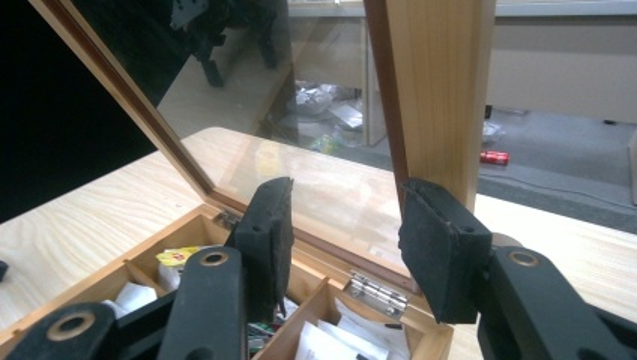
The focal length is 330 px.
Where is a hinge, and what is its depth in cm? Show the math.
Position in the image: (379, 294)
Edges: (349, 280), (404, 310)
Size in the image = √((404 − 349)² + (310 − 280)²) = 63 px
Actual size ≈ 3.8 cm
Depth = focal length × actual size / size in the image = 330 × 3.8 / 63 = 19.9 cm
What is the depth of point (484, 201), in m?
0.38
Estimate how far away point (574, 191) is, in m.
1.34
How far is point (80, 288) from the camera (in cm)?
22.7
